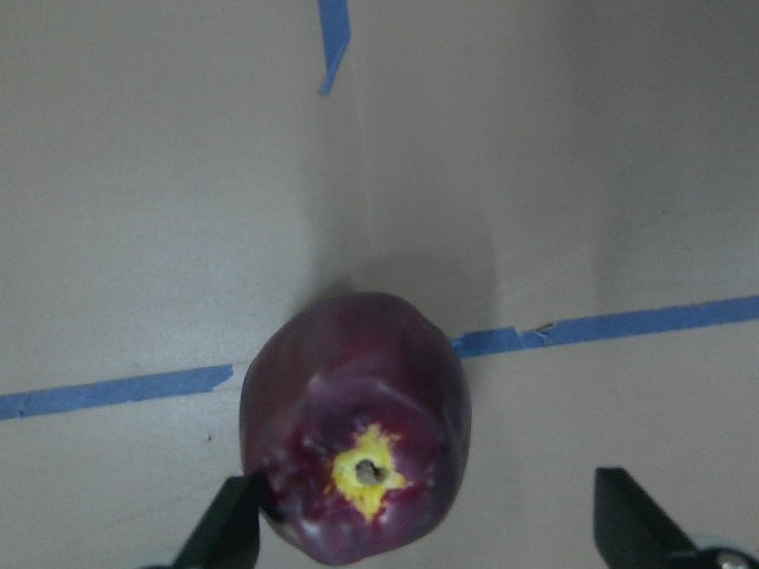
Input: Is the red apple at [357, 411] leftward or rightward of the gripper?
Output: My answer: left.
